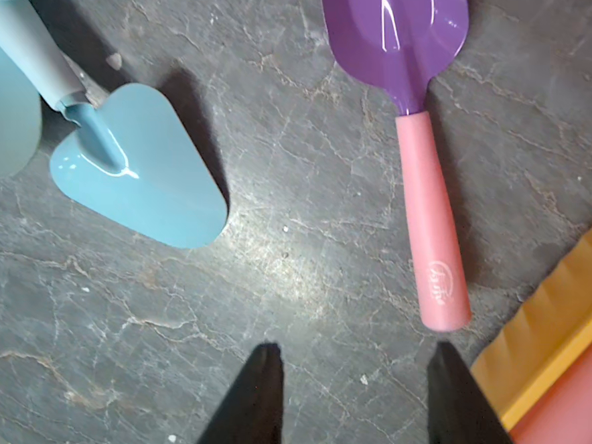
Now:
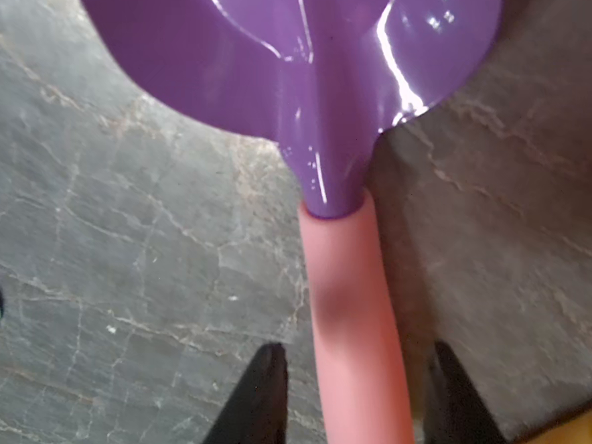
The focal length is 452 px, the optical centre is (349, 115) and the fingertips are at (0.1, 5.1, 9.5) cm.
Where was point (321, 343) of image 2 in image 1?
[407, 189]
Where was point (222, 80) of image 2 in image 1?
[364, 61]
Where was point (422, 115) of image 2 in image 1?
[444, 71]
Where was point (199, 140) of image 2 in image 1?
[347, 98]
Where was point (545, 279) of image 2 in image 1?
[517, 164]
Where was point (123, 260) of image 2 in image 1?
[301, 175]
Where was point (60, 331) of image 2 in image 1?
[255, 234]
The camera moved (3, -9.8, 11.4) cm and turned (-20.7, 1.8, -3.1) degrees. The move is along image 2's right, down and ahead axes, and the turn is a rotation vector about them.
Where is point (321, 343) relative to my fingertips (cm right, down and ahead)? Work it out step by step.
Match in image 1: (407, 189)
Lens distortion: small
Corrected for the turn = (407, 189) rotated by (20.7, -1.8, 3.1) degrees = (393, 27)
Shift in y = 27 - 343 = -316 px
Pixels from centre = 27 - 115 = -88 px
Depth = (focal length · move down - pixels from centre · move ahead) / shift = (452 · (-9.8) - (-88) · 11.4) / (-316) = (-4429.6 - (-1003.2)) / (-316) = -3426.4 / (-316) = 10.8 cm
Right of the camera ≈ -0.7 cm
Down from the camera ≈ 5.1 cm
Offset = (right, down, depth) - fingertips = (-0.7, 5.1, 10.8) - (0.1, 5.1, 9.5) = (-0.8, 0.0, 1.3) cm
If I closed now, would that point be between the fingertips? maybe
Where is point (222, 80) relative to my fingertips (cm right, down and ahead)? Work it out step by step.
Match in image 1: (364, 61)
Lens distortion: small
Corrected for the turn = (364, 61) rotated by (20.7, -1.8, 3.1) degrees = (359, -120)
Shift in y = -120 - 80 = -200 px
Pixels from centre = -120 - 115 = -235 px
Depth = (focal length · move down - pixels from centre · move ahead) / shift = (452 · (-9.8) - (-235) · 11.4) / (-200) = (-4429.6 - (-2679)) / (-200) = -1750.6 / (-200) = 8.8 cm
Right of the camera = (x - centre x) · depth / focal length = (222 - 349) · 8.8 / 452 = -2.5 cm
Down from the camera = (y - centre y) · depth / focal length = (80 - 115) · 8.8 / 452 = -0.7 cm
Offset = (right, down, depth) - fingertips = (-2.5, -0.7, 8.8) - (0.1, 5.1, 9.5) = (-2.6, -5.8, -0.7) cm
If I closed now, would that point be between the fingertips? no
